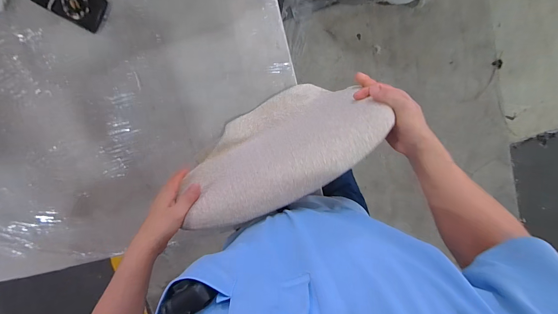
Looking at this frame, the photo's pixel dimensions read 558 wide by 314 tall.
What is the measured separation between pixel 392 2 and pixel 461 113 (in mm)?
662

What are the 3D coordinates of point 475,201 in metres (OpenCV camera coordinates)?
(0.283, 0.064, 0.379)

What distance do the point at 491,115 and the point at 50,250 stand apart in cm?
182.6

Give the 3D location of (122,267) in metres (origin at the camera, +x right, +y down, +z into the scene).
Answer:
(-0.241, 0.170, 0.402)

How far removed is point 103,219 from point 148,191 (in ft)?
0.439

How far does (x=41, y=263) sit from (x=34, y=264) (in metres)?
0.020

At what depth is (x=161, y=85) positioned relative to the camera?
60.7 centimetres

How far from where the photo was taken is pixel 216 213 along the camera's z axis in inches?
17.56

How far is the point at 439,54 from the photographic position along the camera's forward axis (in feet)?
4.258

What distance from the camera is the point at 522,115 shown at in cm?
129.6

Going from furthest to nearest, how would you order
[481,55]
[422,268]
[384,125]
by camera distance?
[481,55] → [384,125] → [422,268]

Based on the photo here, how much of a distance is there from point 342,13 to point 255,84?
919 mm

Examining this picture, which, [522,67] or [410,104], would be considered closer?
[410,104]

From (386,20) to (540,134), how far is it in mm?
966

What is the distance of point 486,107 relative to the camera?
131.1 cm

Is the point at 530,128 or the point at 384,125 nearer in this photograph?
the point at 384,125

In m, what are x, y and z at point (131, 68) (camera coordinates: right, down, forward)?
(-0.338, -0.203, 0.600)

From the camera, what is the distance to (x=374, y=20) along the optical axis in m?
1.240

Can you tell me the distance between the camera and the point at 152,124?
0.620m

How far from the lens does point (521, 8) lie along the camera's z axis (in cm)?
124.4

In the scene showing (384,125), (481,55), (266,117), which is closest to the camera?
(384,125)

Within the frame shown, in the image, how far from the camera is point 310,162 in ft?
1.407
